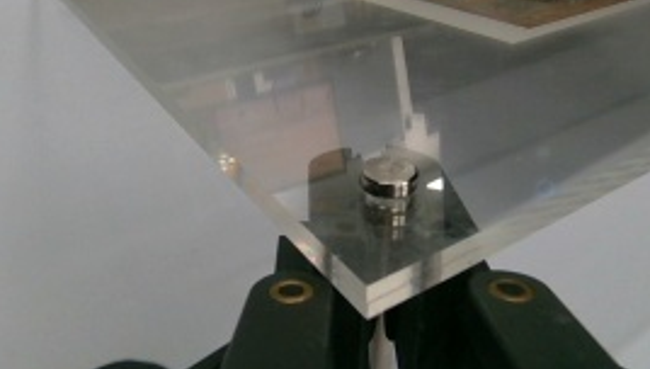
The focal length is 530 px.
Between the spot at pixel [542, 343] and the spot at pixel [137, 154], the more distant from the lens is the spot at pixel [137, 154].
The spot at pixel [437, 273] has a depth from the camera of eight centimetres.
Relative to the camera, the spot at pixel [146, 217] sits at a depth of sixteen centimetres.
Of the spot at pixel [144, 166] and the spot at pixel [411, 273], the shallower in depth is the spot at pixel [411, 273].
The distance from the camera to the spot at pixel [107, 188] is sixteen centimetres.
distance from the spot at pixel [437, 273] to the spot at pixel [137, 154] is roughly thirteen centimetres
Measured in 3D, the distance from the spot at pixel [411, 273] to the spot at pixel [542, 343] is two centimetres.
